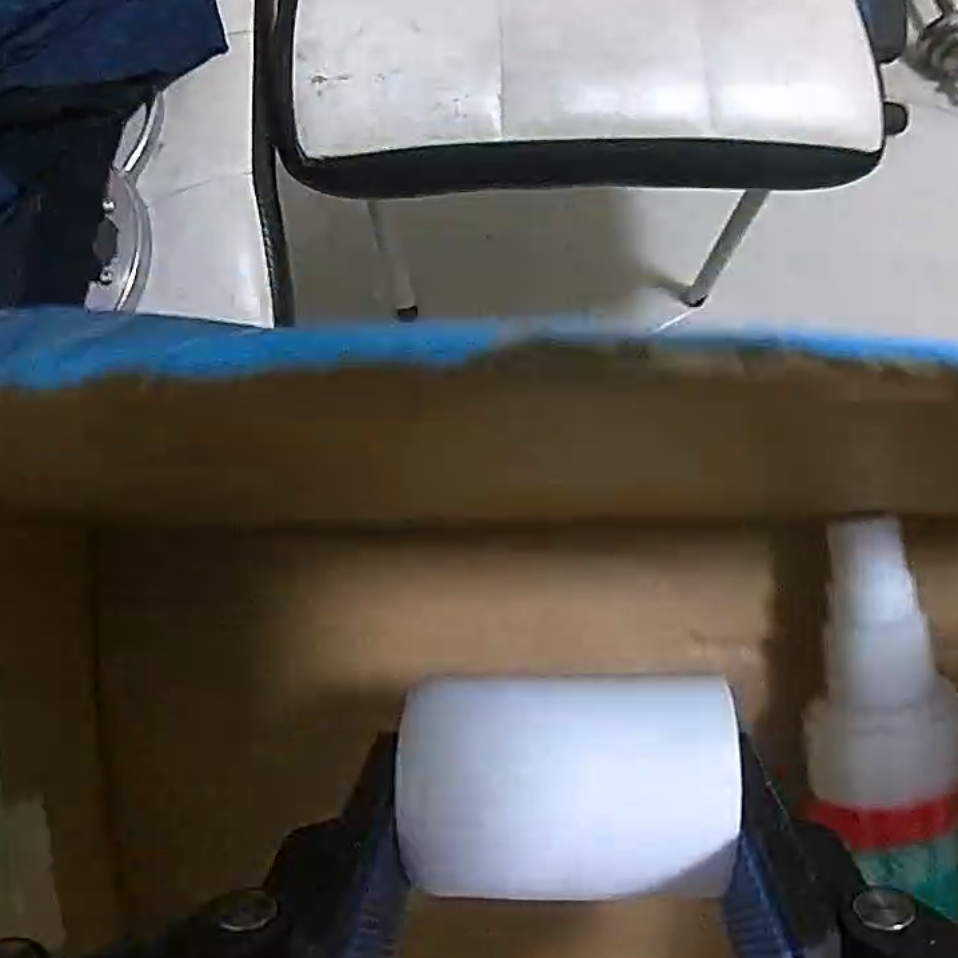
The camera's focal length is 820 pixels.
Compared with the white cylinder at pixel <577, 786>, does the bottle at pixel <887, 719> need the focus ring turned more toward minimum focus? Answer in JSON. -> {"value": "no"}
Is the bottle at pixel <887, 719> farther from the right or left edge of the photo? Answer in JSON. -> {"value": "left"}
Which side of the bottle at pixel <887, 719> would you tap to send it away from the middle of the picture, right or left? Answer in JSON. -> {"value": "left"}
